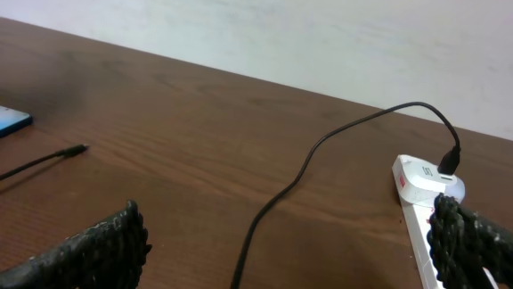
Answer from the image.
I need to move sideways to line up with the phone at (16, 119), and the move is 337 mm left.
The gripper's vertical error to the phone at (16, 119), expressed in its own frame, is 71 mm down.
